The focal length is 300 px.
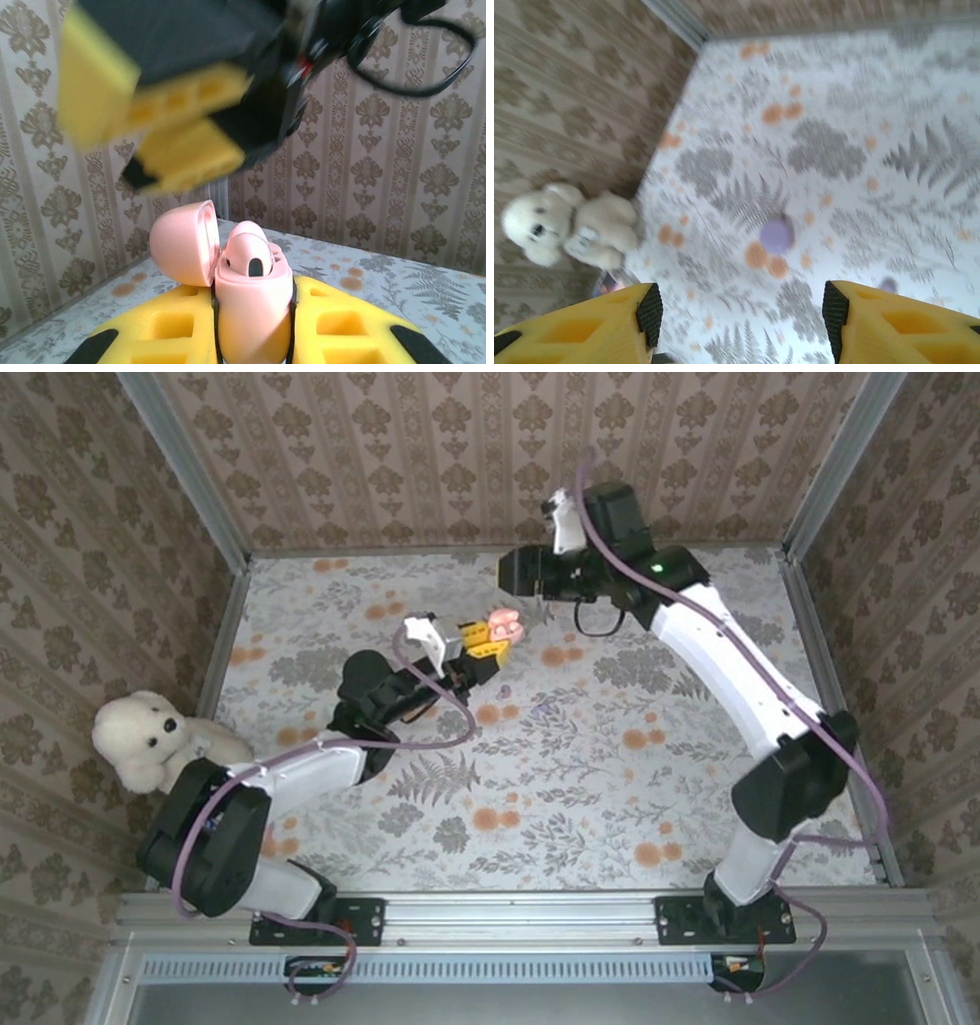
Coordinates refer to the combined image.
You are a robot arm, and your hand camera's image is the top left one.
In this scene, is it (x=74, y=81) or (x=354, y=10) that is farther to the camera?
(x=354, y=10)

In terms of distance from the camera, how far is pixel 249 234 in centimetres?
7.8

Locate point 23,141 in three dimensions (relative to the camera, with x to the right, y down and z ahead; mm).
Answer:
(-326, -60, 453)

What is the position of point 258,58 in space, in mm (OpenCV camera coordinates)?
(5, -40, 97)

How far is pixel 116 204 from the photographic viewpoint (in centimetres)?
60.9

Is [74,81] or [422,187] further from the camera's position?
[422,187]

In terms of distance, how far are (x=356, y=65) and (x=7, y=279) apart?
553 mm

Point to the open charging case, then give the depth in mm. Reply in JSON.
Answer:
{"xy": [253, 311], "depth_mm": 71}

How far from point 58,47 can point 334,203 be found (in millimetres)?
630

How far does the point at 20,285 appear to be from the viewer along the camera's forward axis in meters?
0.472

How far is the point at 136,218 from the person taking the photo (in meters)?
0.660

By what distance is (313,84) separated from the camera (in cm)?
68.5

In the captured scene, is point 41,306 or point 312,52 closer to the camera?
point 312,52

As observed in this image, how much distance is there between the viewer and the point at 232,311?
7.2 cm

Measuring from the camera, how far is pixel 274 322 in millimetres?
71

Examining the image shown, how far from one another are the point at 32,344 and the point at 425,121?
30.16 inches

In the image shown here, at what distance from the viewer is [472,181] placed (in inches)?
22.71

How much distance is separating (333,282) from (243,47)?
1.769 ft
